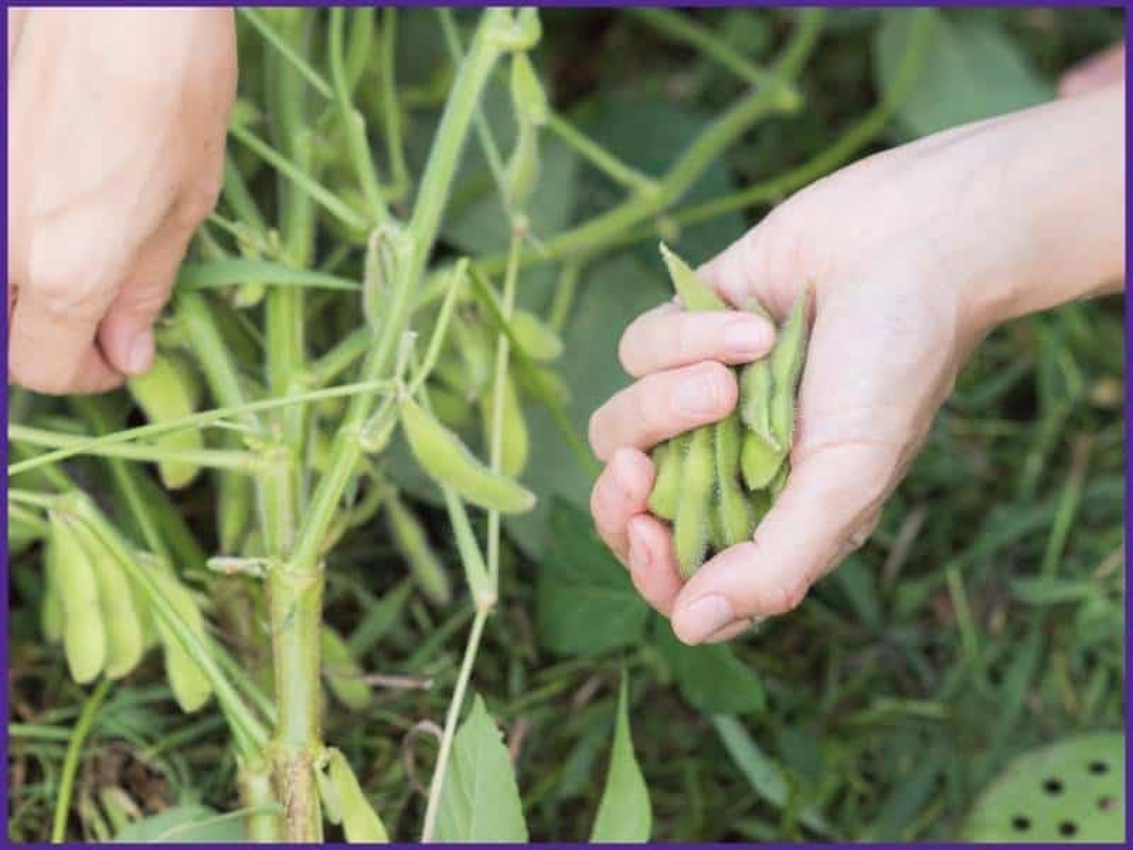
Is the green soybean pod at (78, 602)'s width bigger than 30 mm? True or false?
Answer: false
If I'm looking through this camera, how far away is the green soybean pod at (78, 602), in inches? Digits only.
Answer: 30.1
